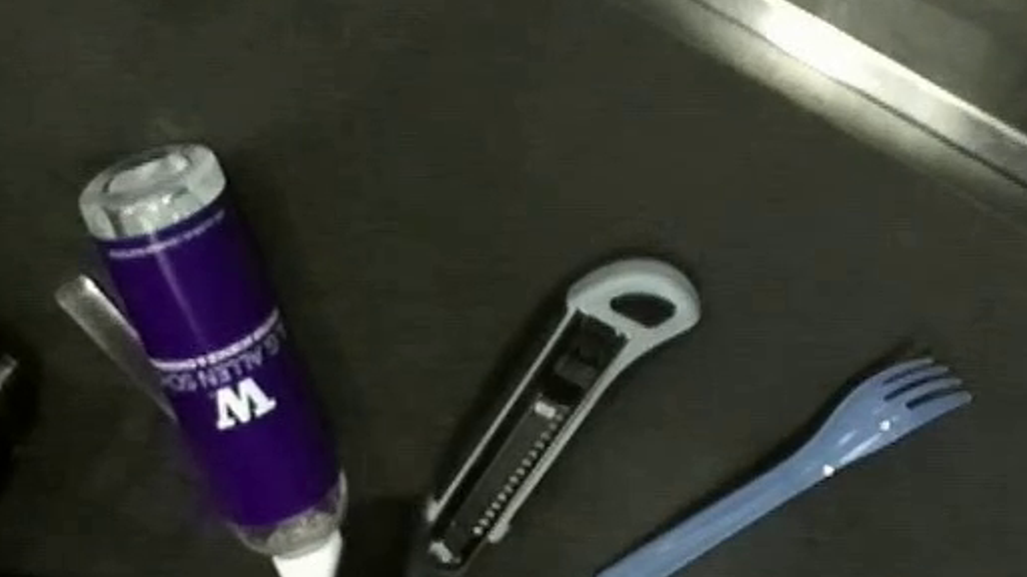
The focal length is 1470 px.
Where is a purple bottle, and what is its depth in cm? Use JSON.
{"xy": [189, 285], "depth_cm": 51.9}
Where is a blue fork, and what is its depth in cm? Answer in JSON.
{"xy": [909, 395], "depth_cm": 58.1}
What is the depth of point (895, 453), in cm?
60.4
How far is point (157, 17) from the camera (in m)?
0.532
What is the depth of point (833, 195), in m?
0.544
